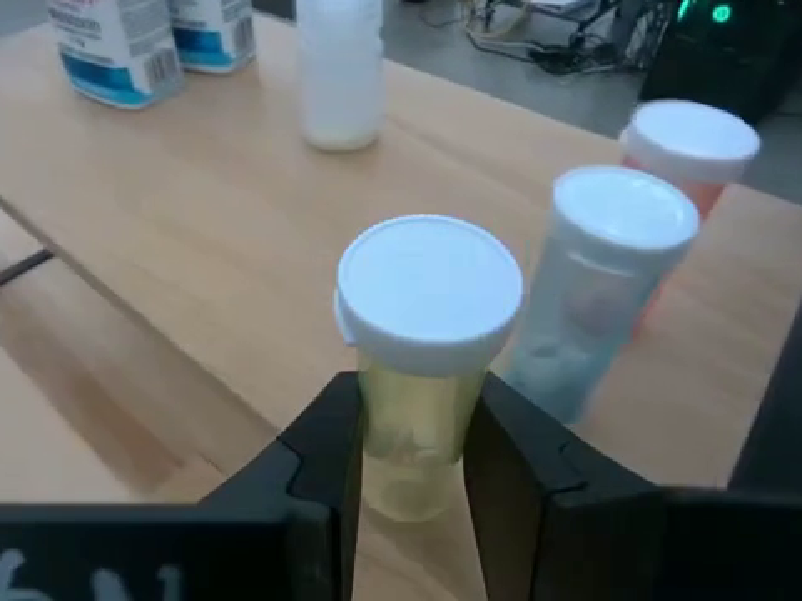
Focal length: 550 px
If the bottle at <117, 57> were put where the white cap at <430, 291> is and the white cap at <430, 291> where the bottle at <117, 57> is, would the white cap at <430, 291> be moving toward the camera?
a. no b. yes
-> a. no
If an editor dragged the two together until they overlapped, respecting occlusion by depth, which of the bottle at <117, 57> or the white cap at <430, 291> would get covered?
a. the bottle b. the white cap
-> a. the bottle
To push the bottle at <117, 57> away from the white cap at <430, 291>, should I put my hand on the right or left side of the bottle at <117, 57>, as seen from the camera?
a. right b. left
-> a. right
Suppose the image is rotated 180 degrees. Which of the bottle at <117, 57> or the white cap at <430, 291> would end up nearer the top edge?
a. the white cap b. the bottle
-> a. the white cap
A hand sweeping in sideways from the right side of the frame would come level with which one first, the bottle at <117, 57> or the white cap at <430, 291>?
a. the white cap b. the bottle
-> a. the white cap
